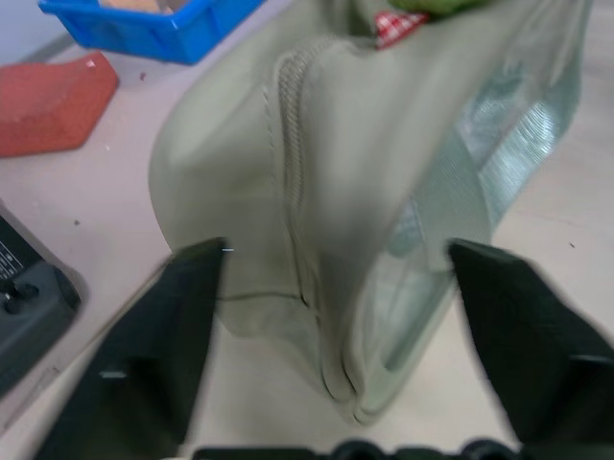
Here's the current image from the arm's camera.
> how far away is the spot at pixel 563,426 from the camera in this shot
about 2.7 inches
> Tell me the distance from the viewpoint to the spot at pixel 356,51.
about 4.0 inches
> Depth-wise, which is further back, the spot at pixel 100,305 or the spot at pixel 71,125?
the spot at pixel 71,125
